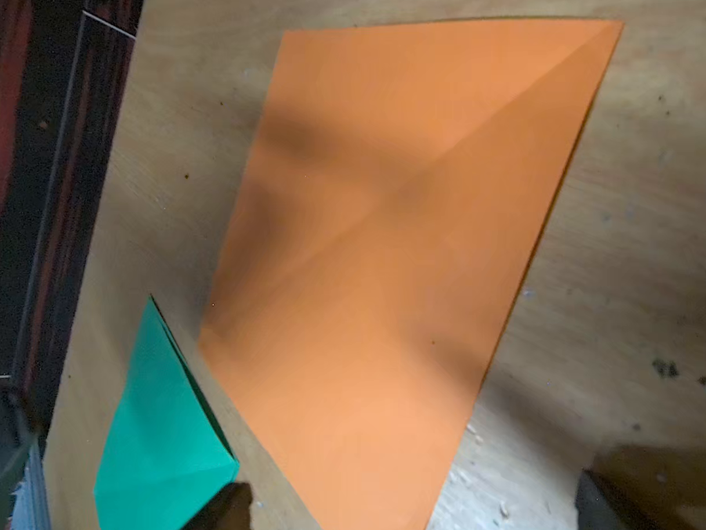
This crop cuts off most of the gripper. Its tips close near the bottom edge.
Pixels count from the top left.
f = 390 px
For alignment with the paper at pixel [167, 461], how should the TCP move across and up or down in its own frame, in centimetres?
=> The in-plane displacement from the gripper axis to the paper at pixel [167, 461] amounts to 16.2cm to the left and 13.2cm down.
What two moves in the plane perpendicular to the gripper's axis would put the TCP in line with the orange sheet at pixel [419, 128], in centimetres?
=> The sideways and vertical offset from the gripper's axis to the orange sheet at pixel [419, 128] is 0.4cm to the right and 7.0cm up.
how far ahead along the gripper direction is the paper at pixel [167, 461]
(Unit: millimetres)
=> That'd be 119mm.
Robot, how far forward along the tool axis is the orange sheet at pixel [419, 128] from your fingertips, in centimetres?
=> 9.3cm ahead.
